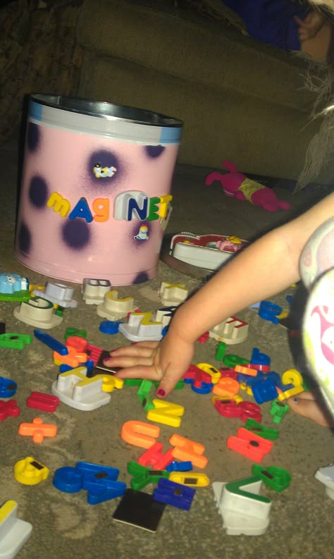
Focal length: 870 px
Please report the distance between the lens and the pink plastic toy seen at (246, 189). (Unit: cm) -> 180.5 centimetres
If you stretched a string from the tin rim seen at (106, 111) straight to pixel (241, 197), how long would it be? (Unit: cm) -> 57.5 centimetres
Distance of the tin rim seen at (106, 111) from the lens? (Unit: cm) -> 129.3 centimetres
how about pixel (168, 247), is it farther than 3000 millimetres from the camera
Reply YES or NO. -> NO
